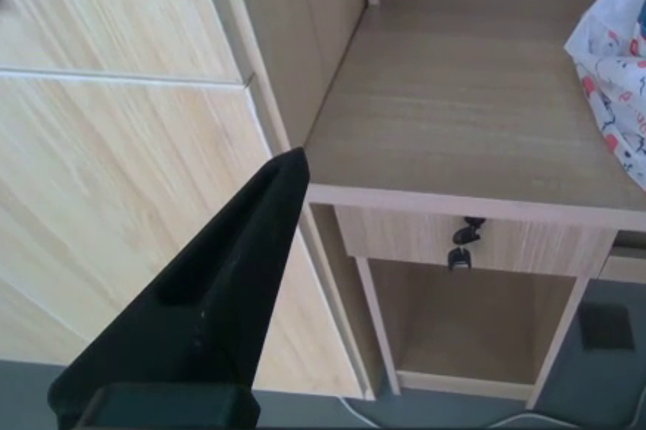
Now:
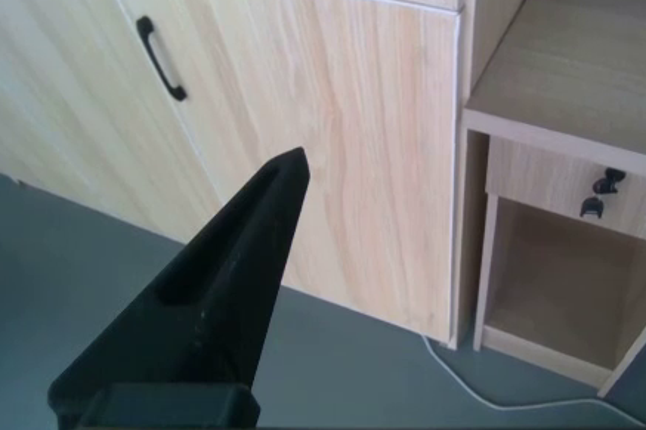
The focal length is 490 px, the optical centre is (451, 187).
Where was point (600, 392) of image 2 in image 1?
[528, 404]
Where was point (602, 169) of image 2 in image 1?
[459, 218]
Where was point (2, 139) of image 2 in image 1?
out of view
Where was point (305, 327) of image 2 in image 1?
hidden
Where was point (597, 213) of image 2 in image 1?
[466, 262]
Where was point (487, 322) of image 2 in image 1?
[399, 368]
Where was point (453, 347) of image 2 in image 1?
[371, 399]
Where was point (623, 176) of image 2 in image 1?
[482, 222]
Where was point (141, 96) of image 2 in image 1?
out of view
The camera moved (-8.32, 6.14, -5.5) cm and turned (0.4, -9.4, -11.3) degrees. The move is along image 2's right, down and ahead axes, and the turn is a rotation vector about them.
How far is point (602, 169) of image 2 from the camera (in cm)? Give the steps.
Same point in image 1: (459, 218)
Lens distortion: small
Corrected for the turn = (459, 218) rotated by (-0.4, 9.4, 11.3) degrees = (533, 231)
Shift in x = 533 − 602 = -69 px
Pixels from centre = 533 − 451 = 82 px
Depth = (focal length × move right − pixels from centre × move ahead) ÷ shift = (490 × (-8.32) − 82 × (-5.5)) ÷ (-69) = (-4076.8 − (-451)) ÷ (-69) = -3625.8 ÷ (-69) = 52.5 cm
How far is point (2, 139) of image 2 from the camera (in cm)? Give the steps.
Same point in image 1: out of view, so can't triangulate
Estimated depth ≈ 105.3 cm
